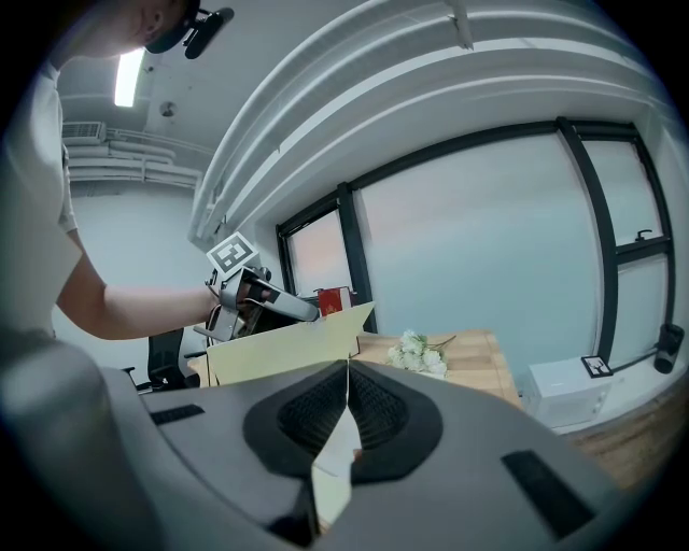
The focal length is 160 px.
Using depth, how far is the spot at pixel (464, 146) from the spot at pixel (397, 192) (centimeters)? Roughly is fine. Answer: 54 cm
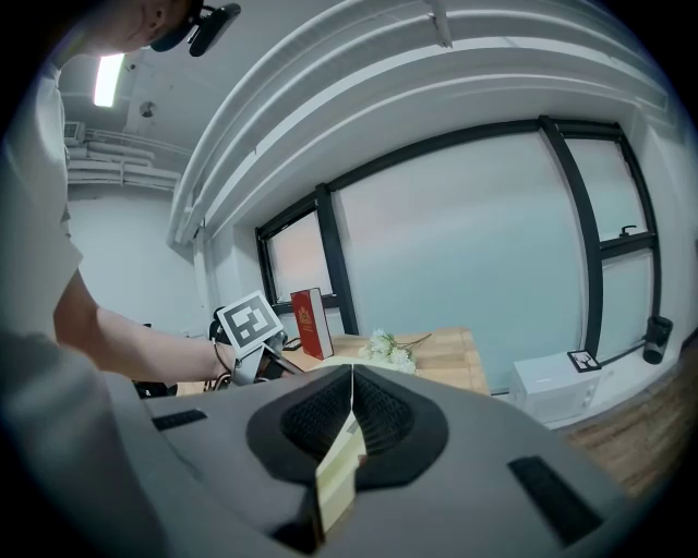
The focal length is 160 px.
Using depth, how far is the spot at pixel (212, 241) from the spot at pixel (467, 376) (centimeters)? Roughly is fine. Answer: 262 cm
